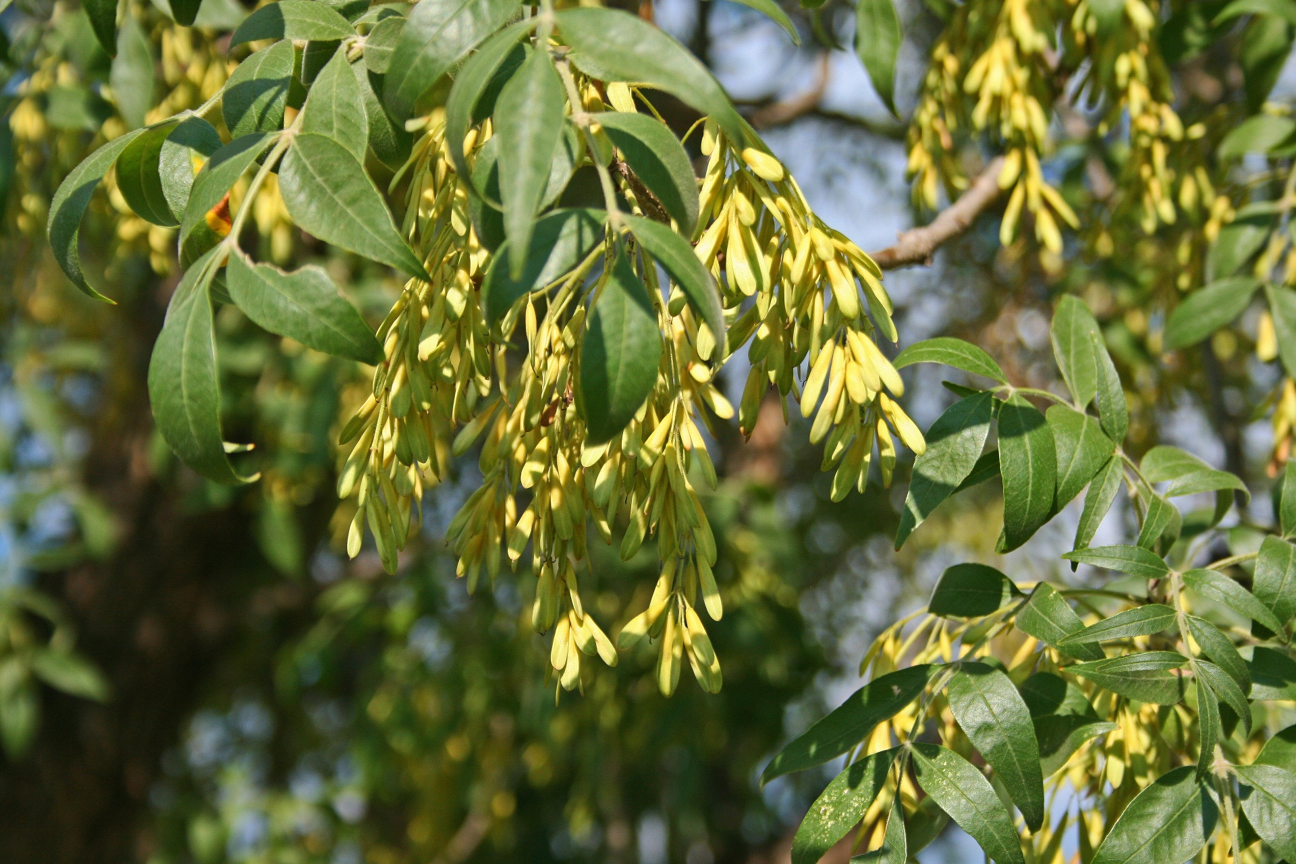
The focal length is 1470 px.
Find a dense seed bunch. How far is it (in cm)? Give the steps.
Location: (660, 438)
Edge pixels: (343, 495), (877, 283)
Size in pixels = √((877 - 343)² + (495 - 283)²) = 575 px
Physical size ≈ 18.4 cm
Depth = focal length · physical size / size in pixels = 1470 · 18.4 / 575 = 47.0 cm
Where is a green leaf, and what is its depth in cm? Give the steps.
Location: (191, 379)
Edge pixels: (185, 272), (198, 472)
Size in pixels = √((198 - 185)² + (472 - 272)²) = 200 px
Physical size ≈ 5.6 cm
Depth = focal length · physical size / size in pixels = 1470 · 5.6 / 200 = 41.2 cm
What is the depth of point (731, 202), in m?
0.46
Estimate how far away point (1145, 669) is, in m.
0.48
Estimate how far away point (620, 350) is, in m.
0.38
